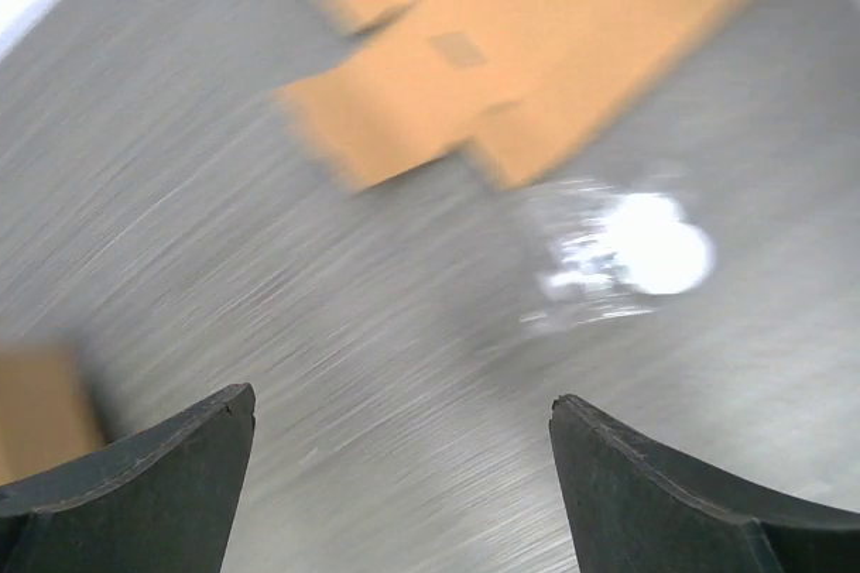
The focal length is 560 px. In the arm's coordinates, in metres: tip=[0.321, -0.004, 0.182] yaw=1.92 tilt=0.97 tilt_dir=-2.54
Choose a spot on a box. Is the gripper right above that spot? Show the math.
Box: at (23, 412)
Going straight down, the gripper lands at: (510, 385)
Gap right in the image ≈ -0.296 m
Gap up in the image ≈ -0.020 m
Image right, in the arm's axes = (cos(yaw), sin(yaw)) = (cos(1.92), sin(1.92)) = (-0.342, 0.940)
Image up, in the arm's axes = (-sin(yaw), cos(yaw)) = (-0.940, -0.342)
Move = gap right × image right + gap up × image up = -0.296 × (-0.342, 0.940) + (-0.020) × (-0.940, -0.342) = (0.120, -0.271) m
Target = tip + move = (0.321, -0.004) + (0.120, -0.271) = (0.441, -0.275) m
Distance to move = √(0.120² + (-0.271)²) = 0.296 m
Lined up (within 0.02 m)? 0.296 ≥ 0.02, so no
